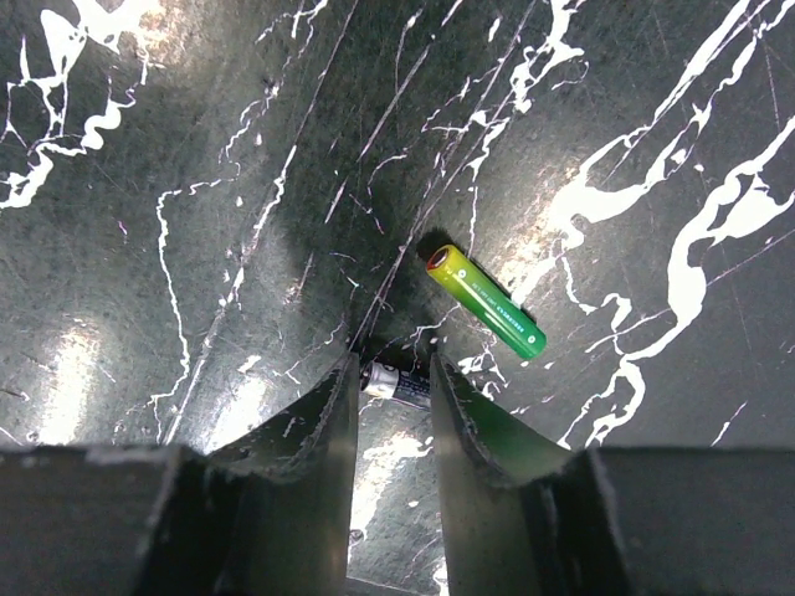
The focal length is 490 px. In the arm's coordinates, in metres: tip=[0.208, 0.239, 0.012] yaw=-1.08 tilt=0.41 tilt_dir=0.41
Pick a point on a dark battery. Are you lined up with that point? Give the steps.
Dark battery: at (400, 384)
Where the gripper would land: (396, 357)
Error right in the picture: about 0.001 m
Error up in the picture: about -0.009 m
Picture right, in the arm's axes = (cos(yaw), sin(yaw)) = (cos(-1.08), sin(-1.08)) = (0.471, -0.882)
Picture up, in the arm's axes = (-sin(yaw), cos(yaw)) = (0.882, 0.471)
Move = error right * picture right + error up * picture up = 0.001 * (0.471, -0.882) + (-0.009) * (0.882, 0.471) = (-0.007, -0.005) m
New position = tip + move = (0.208, 0.239) + (-0.007, -0.005) = (0.201, 0.234) m
Distance to move = sqrt((-0.007)^2 + (-0.005)^2) = 0.009 m
Lined up (within 0.02 m)? 0.009 < 0.02, so yes
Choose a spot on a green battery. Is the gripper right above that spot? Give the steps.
Green battery: at (486, 301)
Where the gripper would land: (396, 357)
Error right in the picture: about 0.025 m
Error up in the picture: about 0.024 m
Picture right, in the arm's axes = (cos(yaw), sin(yaw)) = (cos(-1.08), sin(-1.08)) = (0.471, -0.882)
Picture up, in the arm's axes = (-sin(yaw), cos(yaw)) = (0.882, 0.471)
Move = error right * picture right + error up * picture up = 0.025 * (0.471, -0.882) + 0.024 * (0.882, 0.471) = (0.033, -0.011) m
New position = tip + move = (0.208, 0.239) + (0.033, -0.011) = (0.241, 0.228) m
Distance to move = sqrt(0.033^2 + (-0.011)^2) = 0.035 m
Lined up (within 0.02 m)? 0.035 >= 0.02, so no
